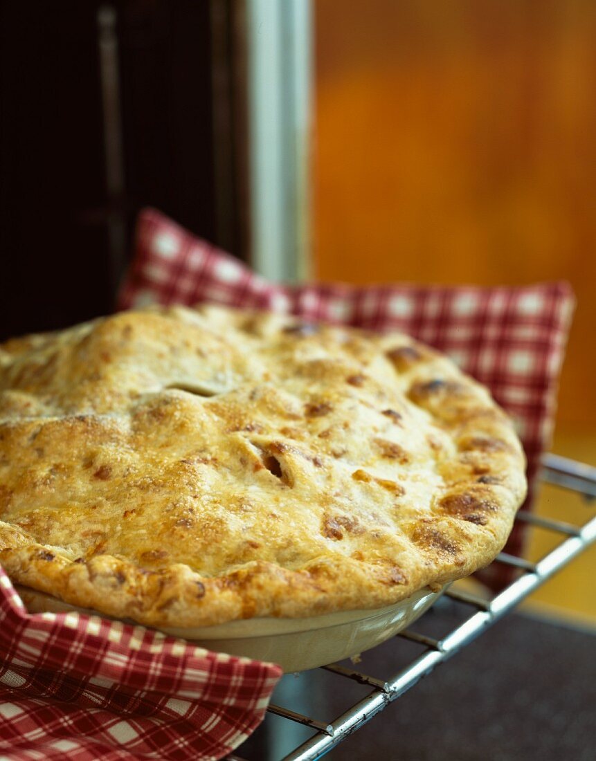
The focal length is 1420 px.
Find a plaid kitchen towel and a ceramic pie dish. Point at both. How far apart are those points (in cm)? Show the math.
Plaid kitchen towel: pixel (420, 312), depth: about 93.2 cm
Ceramic pie dish: pixel (288, 631), depth: about 60.0 cm
Difference across the image: about 17.3 cm
Depth difference = 93.2 - 60.0 = 33.2 cm
Distance = sqrt(difference across the image^2 + depth difference^2) = sqrt(17.3^2 + 33.2^2) = 37.4 cm
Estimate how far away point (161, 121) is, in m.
1.216
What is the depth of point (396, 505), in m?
0.658
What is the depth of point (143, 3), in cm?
116.8
